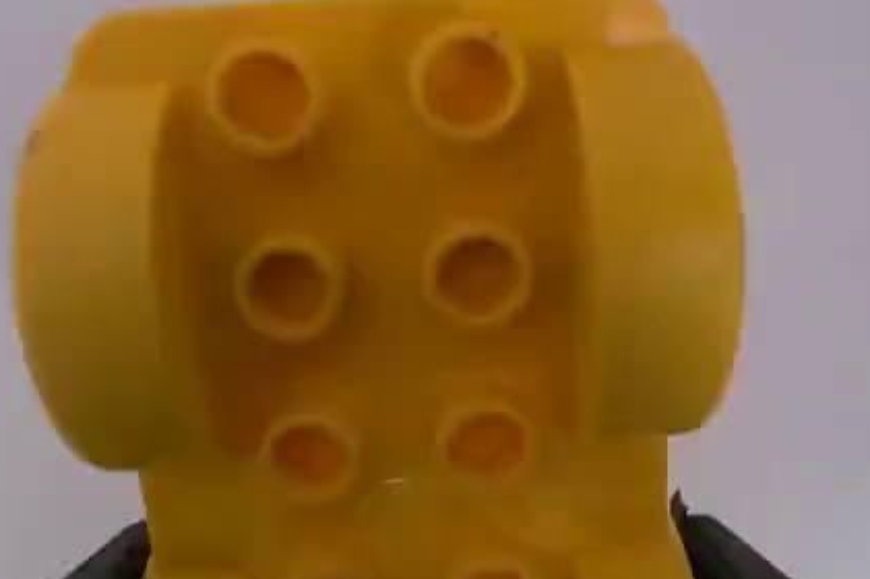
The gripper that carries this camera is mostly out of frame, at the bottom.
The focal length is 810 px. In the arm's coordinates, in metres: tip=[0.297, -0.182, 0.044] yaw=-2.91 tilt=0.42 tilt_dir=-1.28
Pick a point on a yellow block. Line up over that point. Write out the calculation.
Yellow block: at (385, 367)
Spot straight below the gripper: (424, 563)
Error right in the image ≈ -0.003 m
Error up in the image ≈ 0.026 m
Image right, in the arm's axes = (cos(yaw), sin(yaw)) = (cos(-2.91), sin(-2.91)) = (-0.973, -0.230)
Image up, in the arm's axes = (-sin(yaw), cos(yaw)) = (0.230, -0.973)
Move = error right · image right + error up · image up = -0.003 · (-0.973, -0.230) + 0.026 · (0.230, -0.973) = (0.009, -0.025) m
New position = tip + move = (0.297, -0.182) + (0.009, -0.025) = (0.306, -0.207) m
Length of the move = √(0.009² + (-0.025)²) = 0.027 m
Lined up to begin with (within 0.02 m)? 0.027 ≥ 0.02, so no
